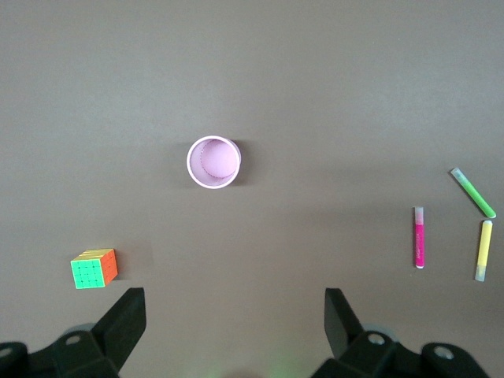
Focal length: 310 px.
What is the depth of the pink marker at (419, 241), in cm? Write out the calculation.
Real span ≈ 12.9 cm
Endpoints: (419, 207), (420, 268)
Apparent span = √((420 - 419)² + (268 - 207)²) = 61 px
Depth = focal length × real span / apparent span = 310 × 12.9 / 61 = 65.6 cm
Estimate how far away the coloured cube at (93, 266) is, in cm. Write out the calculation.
Real span ≈ 8.0 cm
Endpoints: (92, 249), (95, 287)
Apparent span = √((95 - 92)² + (287 - 249)²) = 38 px
Depth = focal length × real span / apparent span = 310 × 8.0 / 38 = 65.3 cm
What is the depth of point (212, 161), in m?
0.61
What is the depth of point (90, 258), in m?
0.60
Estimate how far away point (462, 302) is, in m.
0.66
